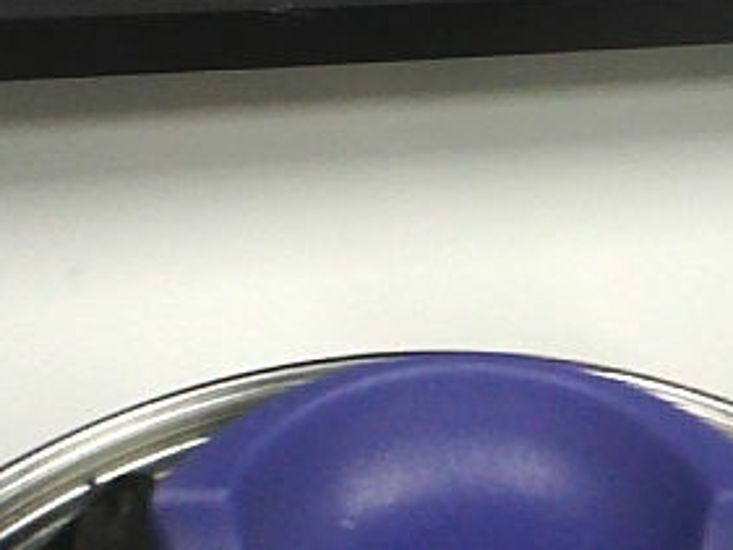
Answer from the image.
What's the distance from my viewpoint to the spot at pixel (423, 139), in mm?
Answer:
433 millimetres
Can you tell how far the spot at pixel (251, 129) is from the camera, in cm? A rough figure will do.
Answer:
42 centimetres
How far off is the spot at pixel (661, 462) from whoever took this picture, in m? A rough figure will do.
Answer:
0.11 metres
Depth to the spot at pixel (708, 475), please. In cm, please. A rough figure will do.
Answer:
11 centimetres
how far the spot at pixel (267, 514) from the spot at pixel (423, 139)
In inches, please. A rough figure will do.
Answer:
13 inches
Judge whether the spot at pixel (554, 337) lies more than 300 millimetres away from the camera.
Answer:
yep
